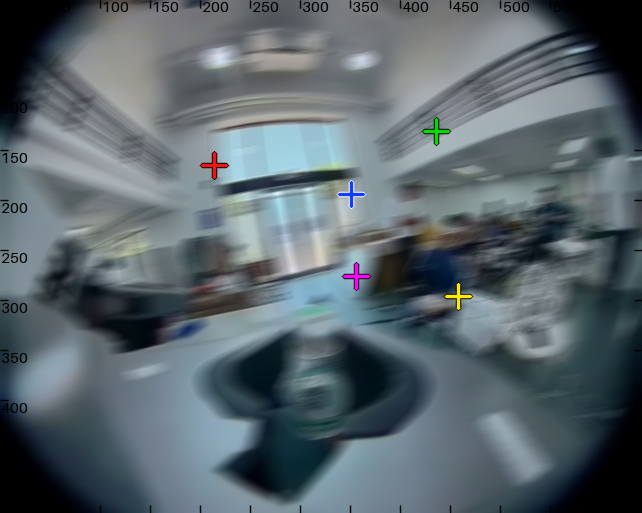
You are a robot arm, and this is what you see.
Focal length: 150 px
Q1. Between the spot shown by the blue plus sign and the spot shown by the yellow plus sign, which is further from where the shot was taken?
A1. spot shown by the blue plus sign

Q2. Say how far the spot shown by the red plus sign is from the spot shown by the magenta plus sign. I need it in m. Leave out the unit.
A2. 3.82

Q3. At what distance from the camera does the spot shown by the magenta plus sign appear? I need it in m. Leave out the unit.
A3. 2.44

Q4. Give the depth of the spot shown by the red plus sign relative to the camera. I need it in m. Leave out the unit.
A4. 2.75

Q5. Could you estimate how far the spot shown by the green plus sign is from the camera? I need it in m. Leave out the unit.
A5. 2.29

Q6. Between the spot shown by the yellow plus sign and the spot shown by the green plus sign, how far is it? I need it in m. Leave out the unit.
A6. 3.58

